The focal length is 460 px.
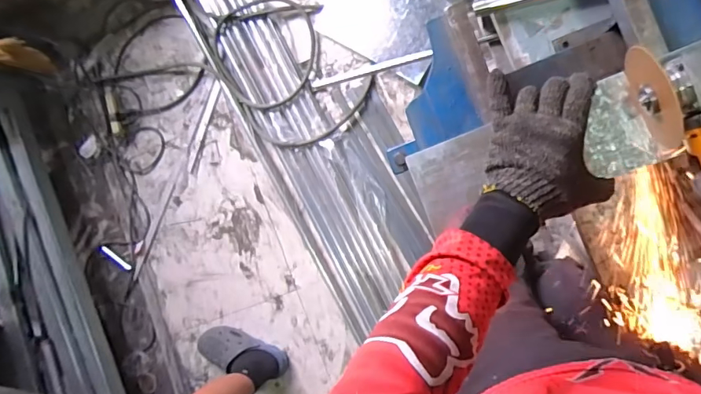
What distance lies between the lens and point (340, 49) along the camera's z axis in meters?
1.341

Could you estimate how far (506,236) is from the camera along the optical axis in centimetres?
40.5

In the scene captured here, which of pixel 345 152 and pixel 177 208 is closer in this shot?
pixel 345 152

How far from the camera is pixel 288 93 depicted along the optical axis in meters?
1.382

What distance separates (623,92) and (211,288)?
139.0 centimetres

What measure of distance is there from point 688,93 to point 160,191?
4.961 ft

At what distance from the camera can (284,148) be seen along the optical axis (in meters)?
1.392

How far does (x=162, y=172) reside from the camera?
5.160 feet

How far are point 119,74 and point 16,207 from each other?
50.4 cm

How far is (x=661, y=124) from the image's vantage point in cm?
39.6

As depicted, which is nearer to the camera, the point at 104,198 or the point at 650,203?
the point at 650,203

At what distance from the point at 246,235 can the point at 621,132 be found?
4.033 ft

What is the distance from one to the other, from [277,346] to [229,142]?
66.4cm

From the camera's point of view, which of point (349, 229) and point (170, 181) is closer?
point (349, 229)

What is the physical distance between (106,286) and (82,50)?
2.601ft

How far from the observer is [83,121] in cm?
161.5

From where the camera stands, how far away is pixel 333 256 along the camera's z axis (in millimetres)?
1401

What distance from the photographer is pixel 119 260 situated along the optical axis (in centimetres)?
162.2

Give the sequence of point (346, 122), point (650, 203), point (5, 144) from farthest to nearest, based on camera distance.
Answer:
point (5, 144) → point (346, 122) → point (650, 203)

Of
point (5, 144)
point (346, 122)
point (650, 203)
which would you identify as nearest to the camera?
point (650, 203)

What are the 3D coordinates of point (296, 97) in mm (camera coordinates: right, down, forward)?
(-156, -302, 1376)

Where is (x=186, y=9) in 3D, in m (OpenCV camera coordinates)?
(-0.504, -0.590, 1.446)

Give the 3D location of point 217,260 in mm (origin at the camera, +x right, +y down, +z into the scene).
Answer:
(-412, 197, 1516)
